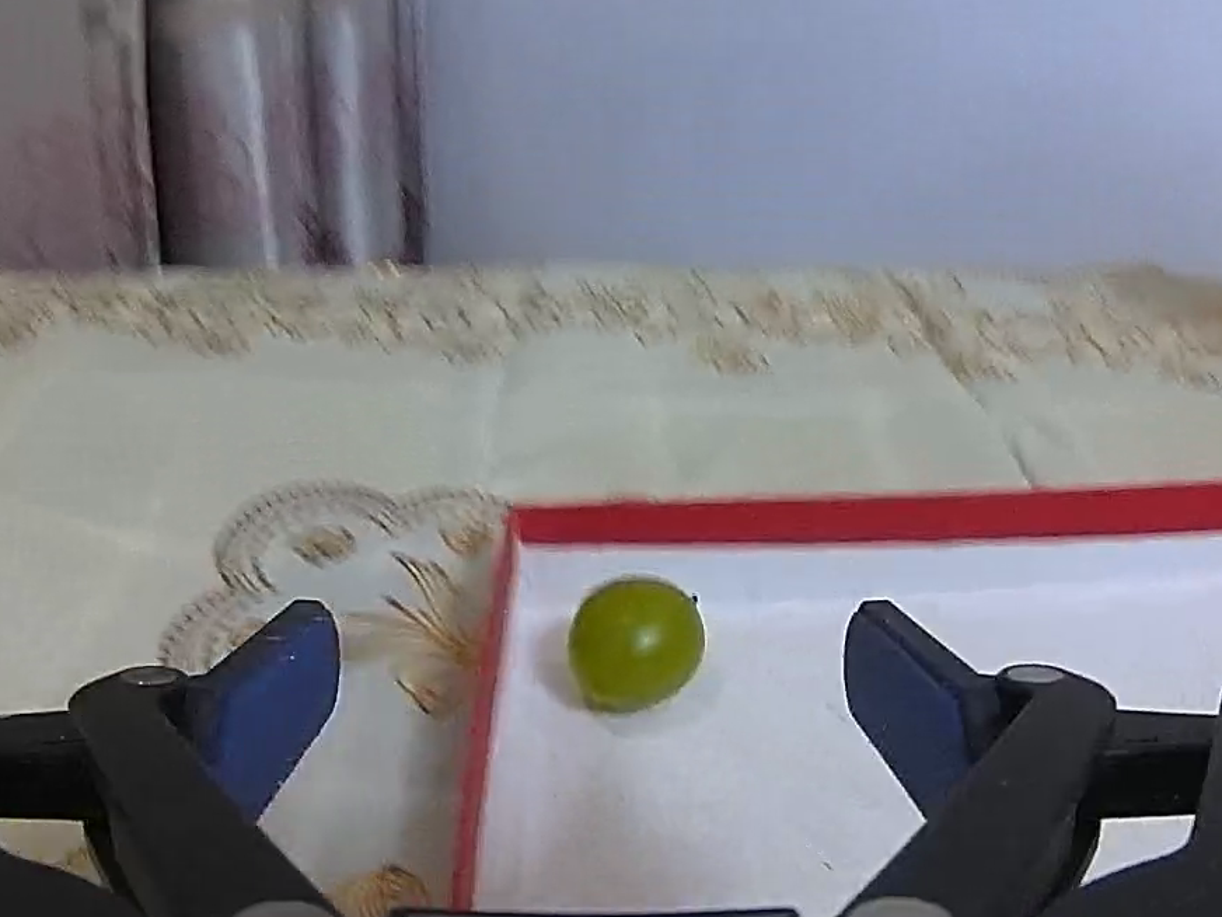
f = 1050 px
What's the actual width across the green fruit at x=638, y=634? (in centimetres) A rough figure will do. 3 centimetres
